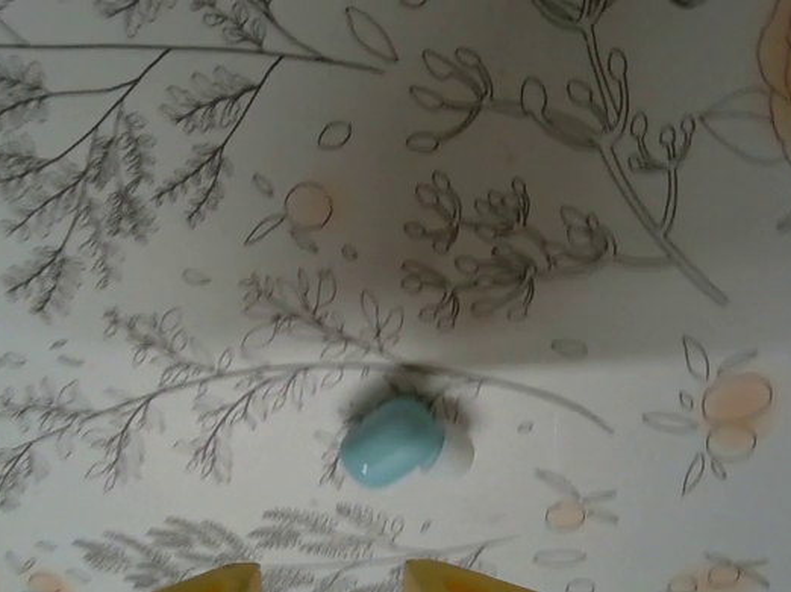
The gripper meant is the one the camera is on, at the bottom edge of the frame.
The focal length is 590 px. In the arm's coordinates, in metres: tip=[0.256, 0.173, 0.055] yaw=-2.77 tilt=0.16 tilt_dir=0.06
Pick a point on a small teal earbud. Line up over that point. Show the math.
Small teal earbud: at (400, 439)
Going straight down, the gripper lands at: (355, 471)
Offset right in the image ≈ 0.010 m
Offset up in the image ≈ 0.008 m
Image right, in the arm's axes = (cos(yaw), sin(yaw)) = (cos(-2.77), sin(-2.77)) = (-0.932, -0.363)
Image up, in the arm's axes = (-sin(yaw), cos(yaw)) = (0.363, -0.932)
Move = offset right * image right + offset up * image up = 0.010 * (-0.932, -0.363) + 0.008 * (0.363, -0.932) = (-0.006, -0.011) m
New position = tip + move = (0.256, 0.173) + (-0.006, -0.011) = (0.250, 0.162) m
Distance to move = sqrt((-0.006)^2 + (-0.011)^2) = 0.013 m
Lined up to begin with (within 0.02 m)? 0.013 < 0.02, so yes
